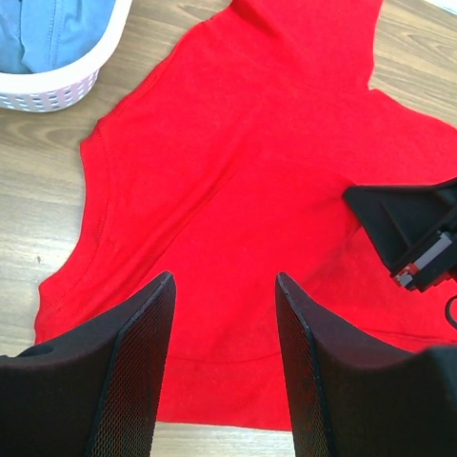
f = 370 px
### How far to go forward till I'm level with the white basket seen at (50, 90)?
14.6 centimetres more.

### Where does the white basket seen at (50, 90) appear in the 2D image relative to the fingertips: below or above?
The white basket seen at (50, 90) appears above the fingertips in the 2D image.

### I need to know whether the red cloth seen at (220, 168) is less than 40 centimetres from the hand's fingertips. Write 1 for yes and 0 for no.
1

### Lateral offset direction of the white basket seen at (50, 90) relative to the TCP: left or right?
Pretty sure it's left.

